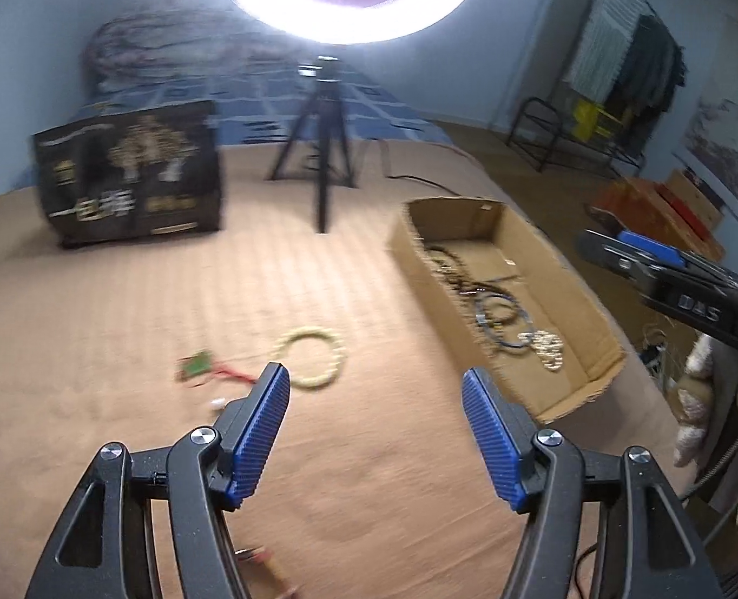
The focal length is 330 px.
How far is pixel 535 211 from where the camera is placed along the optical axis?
51.09 inches

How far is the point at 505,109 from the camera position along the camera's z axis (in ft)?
6.081

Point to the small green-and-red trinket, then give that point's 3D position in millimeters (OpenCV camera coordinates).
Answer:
(199, 369), at (-139, 59, 245)

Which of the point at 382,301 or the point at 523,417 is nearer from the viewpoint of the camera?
the point at 523,417

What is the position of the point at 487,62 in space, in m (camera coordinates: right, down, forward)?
(0.707, -1.411, 1.536)

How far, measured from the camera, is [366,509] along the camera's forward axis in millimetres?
206

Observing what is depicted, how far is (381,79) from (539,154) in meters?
1.094

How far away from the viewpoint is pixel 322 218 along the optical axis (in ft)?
1.281

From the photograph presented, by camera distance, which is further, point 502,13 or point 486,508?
point 502,13

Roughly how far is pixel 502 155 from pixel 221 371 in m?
1.877

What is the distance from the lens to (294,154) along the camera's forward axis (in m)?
0.499

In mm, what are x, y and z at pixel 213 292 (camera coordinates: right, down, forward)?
(-150, -5, 298)

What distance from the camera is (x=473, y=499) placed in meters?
0.222

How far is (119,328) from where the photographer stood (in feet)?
0.804

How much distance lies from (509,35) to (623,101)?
0.934 m

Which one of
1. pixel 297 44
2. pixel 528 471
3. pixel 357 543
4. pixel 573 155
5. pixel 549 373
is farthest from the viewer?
pixel 573 155

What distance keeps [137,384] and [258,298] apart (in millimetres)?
141

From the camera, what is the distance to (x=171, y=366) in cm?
24.0
